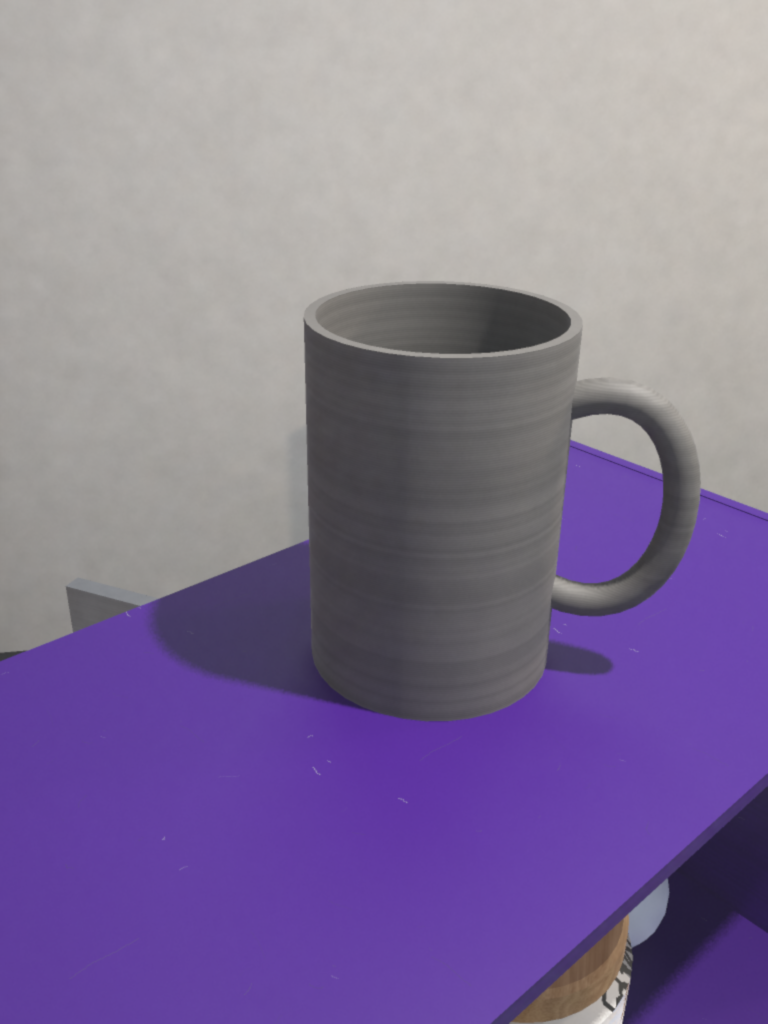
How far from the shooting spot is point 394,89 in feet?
6.926

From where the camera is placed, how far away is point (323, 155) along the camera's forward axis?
2148mm

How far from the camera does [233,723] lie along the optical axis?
275 mm

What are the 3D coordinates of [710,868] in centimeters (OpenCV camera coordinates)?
(15.8, 17.2, 47.0)

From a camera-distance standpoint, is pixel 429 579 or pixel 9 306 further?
pixel 9 306

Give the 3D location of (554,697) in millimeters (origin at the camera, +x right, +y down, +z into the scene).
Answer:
(50, 55, 288)

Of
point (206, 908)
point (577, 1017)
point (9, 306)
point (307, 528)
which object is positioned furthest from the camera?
point (307, 528)

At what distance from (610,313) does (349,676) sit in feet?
7.509

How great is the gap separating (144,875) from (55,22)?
2.113 metres

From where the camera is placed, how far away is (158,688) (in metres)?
0.289

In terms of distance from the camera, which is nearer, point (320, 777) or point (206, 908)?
point (206, 908)

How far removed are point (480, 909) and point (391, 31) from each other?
2.146 metres

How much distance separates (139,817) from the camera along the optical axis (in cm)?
24.3

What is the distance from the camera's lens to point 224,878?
226 mm

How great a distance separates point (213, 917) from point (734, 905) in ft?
1.107

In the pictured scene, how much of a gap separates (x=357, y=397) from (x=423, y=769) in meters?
0.100

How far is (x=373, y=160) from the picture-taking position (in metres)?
2.170

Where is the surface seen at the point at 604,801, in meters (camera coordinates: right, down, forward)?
(0.057, 0.074, 0.250)

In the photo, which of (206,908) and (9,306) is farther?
(9,306)

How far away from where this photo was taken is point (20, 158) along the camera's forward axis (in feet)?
6.726

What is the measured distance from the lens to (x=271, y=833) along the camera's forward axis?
0.239 metres

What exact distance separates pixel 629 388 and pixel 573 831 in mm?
114

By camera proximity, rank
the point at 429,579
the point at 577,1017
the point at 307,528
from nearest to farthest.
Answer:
1. the point at 429,579
2. the point at 577,1017
3. the point at 307,528
